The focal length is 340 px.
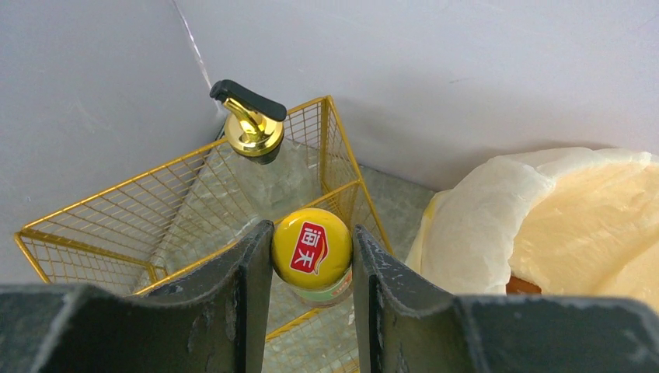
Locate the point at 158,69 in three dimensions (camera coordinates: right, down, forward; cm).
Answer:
(-19.6, -13.7, 38.4)

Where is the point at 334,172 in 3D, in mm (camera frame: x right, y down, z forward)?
(8, -21, 431)

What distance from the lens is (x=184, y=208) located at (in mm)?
491

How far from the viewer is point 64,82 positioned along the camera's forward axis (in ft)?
0.914

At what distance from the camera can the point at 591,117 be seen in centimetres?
29.9

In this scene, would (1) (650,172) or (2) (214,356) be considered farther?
(1) (650,172)

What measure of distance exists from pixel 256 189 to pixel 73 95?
0.190m

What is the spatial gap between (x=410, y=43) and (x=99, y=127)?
31.2 centimetres

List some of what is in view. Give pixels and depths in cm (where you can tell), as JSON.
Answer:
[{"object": "gold pourer", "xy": [252, 128], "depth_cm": 19.4}, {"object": "gold wire basket", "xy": [194, 195]}, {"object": "small bottle", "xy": [313, 250], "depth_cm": 12.0}, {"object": "pale bag", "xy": [544, 218], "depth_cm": 37.2}]

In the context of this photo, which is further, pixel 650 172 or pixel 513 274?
pixel 513 274

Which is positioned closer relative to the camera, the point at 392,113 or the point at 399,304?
the point at 399,304

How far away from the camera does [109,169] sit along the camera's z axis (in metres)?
0.358

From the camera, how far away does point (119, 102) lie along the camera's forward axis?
0.343m

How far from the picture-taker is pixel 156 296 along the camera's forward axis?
0.222 ft

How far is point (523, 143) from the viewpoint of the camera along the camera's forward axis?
1.170ft

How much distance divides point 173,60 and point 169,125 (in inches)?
3.25

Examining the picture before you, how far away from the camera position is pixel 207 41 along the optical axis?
41.5cm

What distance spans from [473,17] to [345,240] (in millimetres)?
232
